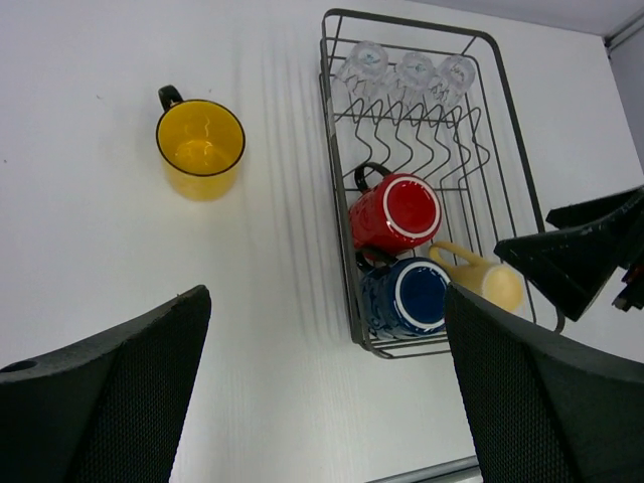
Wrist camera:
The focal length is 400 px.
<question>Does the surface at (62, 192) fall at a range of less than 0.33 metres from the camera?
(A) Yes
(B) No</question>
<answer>B</answer>
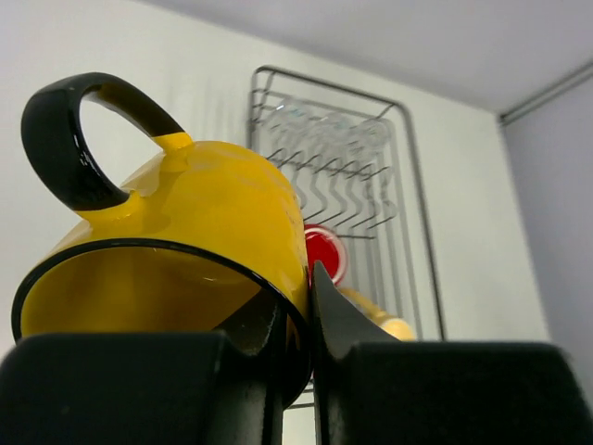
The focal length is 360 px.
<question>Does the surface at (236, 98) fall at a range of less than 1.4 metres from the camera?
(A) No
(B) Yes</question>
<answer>B</answer>
